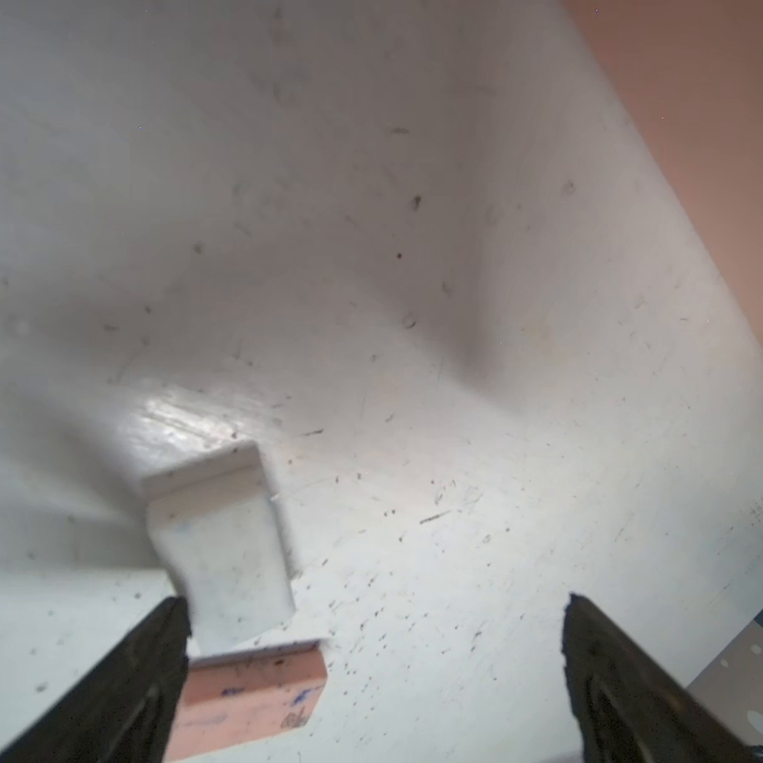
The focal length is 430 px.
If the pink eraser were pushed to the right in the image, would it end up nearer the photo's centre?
yes

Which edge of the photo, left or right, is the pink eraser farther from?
right

